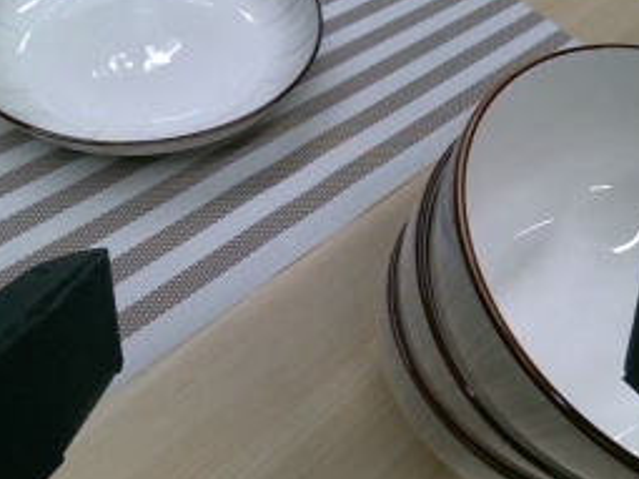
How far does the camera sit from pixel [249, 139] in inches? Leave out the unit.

10.9

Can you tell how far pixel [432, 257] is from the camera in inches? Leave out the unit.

5.1

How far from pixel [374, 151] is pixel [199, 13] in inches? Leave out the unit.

5.2

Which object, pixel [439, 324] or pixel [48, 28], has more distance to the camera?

pixel [48, 28]

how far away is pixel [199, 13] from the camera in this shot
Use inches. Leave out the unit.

12.3

